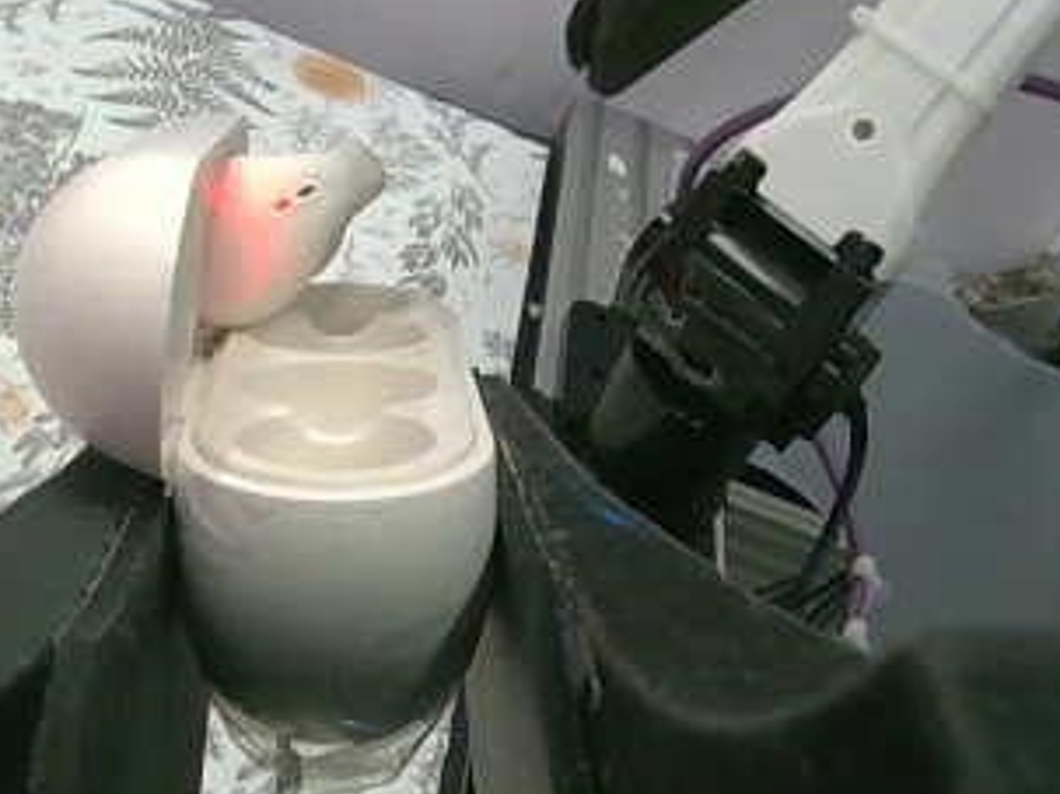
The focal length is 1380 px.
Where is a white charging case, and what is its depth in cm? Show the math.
Location: (306, 417)
Edges: (140, 142), (426, 715)
Span in pixels = √((426 − 140)² + (715 − 142)²) = 640 px
Physical span ≈ 5.1 cm
Depth = focal length × physical span ÷ span in pixels = 1380 × 5.1 ÷ 640 = 11.0 cm
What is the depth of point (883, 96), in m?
0.438
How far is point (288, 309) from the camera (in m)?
0.129
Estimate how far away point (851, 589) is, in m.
0.551
